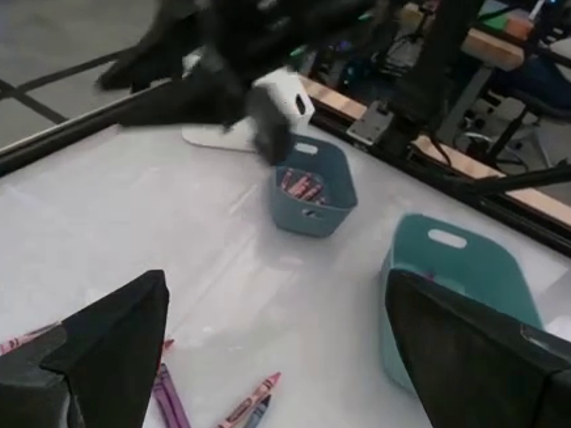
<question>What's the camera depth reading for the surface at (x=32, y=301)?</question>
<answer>0.368 m</answer>
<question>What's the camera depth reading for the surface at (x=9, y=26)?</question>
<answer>2.106 m</answer>
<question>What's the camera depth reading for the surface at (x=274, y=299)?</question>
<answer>0.473 m</answer>
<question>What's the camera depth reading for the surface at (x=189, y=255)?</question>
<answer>0.477 m</answer>
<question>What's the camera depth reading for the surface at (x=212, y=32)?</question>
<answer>0.278 m</answer>
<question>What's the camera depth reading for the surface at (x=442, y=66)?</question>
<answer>0.662 m</answer>
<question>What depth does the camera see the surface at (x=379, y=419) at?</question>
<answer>0.409 m</answer>
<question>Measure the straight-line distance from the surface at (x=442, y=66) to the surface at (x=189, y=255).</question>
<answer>0.473 m</answer>
